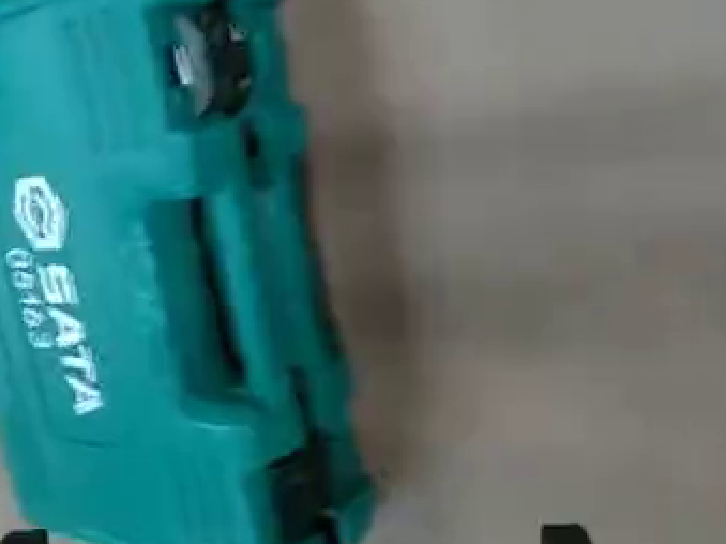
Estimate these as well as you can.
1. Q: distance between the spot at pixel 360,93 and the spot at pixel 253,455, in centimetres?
19.3 cm.
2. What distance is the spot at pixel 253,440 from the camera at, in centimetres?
42.0 cm.
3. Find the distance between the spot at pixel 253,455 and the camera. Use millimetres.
422 mm.
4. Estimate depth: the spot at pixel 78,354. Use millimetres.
468 mm.
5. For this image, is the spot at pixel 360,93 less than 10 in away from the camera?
No.
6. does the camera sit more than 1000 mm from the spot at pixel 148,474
No.
